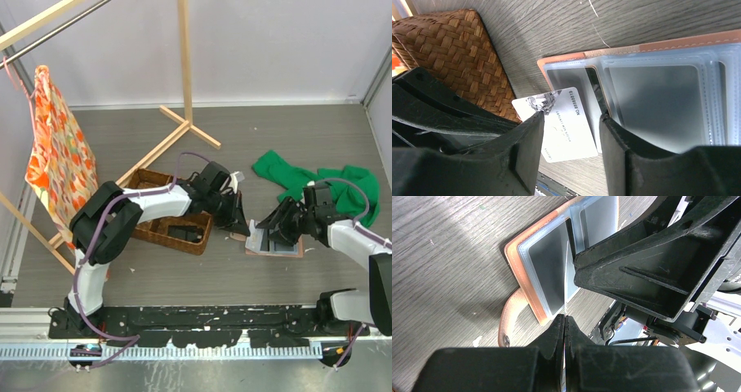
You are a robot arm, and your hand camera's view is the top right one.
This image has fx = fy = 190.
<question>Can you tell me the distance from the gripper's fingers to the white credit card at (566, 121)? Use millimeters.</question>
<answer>13 mm, roughly.</answer>
